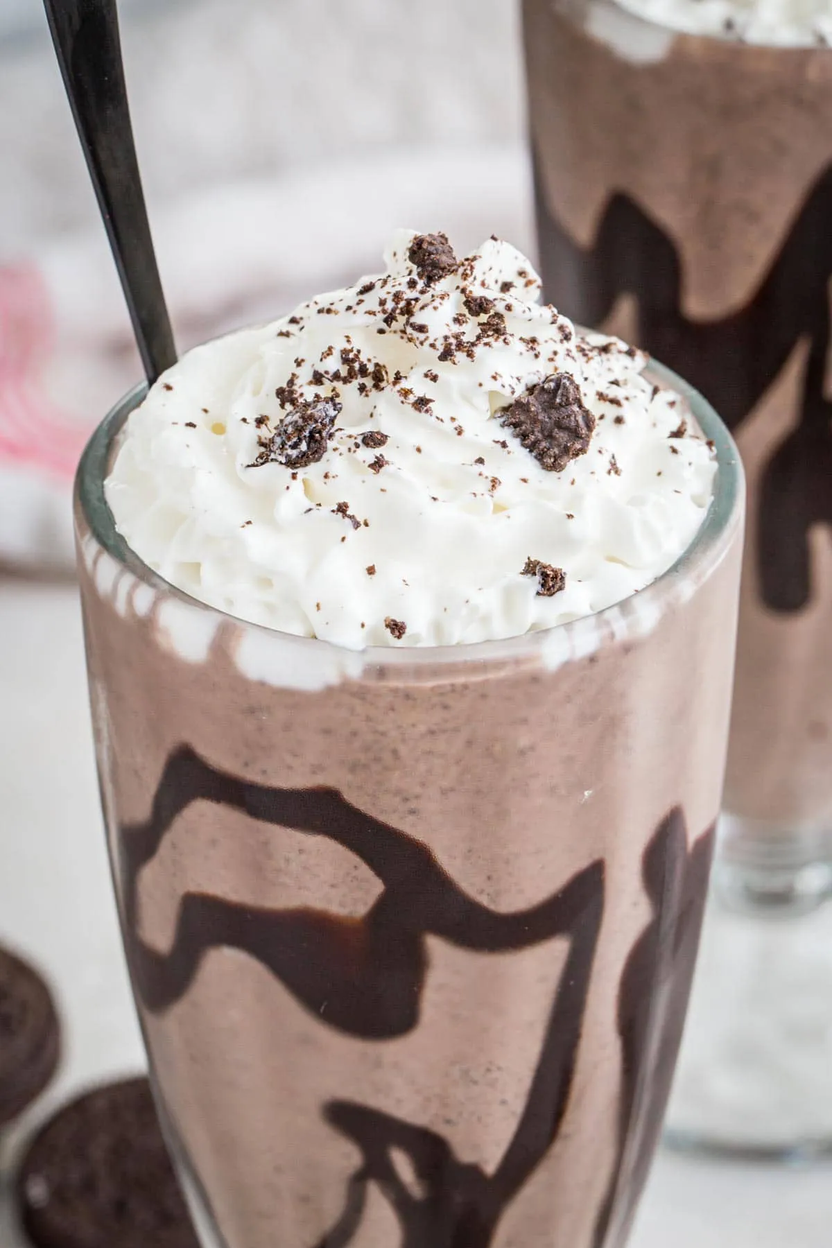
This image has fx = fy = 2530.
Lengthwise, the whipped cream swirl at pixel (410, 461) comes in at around 3.0 inches.
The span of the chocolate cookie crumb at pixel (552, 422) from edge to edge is 0.4 inches.
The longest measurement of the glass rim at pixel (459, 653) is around 3.1 inches.
